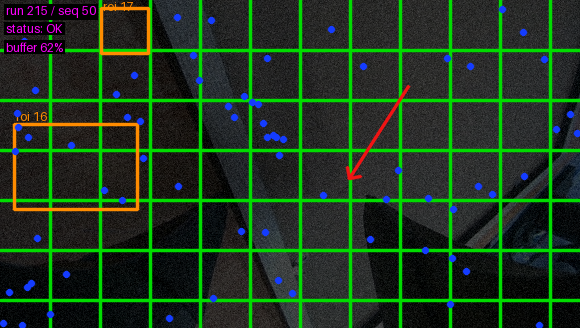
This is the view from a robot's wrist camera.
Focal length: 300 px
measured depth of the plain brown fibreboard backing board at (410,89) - 19.3 centimetres
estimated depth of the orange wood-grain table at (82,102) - 10.6 centimetres
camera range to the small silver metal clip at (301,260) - 18.9 centimetres
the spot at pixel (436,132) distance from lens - 22.7 centimetres
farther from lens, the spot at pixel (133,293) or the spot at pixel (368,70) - the spot at pixel (368,70)
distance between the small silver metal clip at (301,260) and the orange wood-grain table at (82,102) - 14.2 centimetres
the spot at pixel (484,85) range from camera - 24.3 centimetres
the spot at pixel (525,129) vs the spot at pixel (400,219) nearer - the spot at pixel (400,219)
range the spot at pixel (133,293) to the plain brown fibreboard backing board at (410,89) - 18.7 centimetres
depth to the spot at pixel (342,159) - 18.0 centimetres
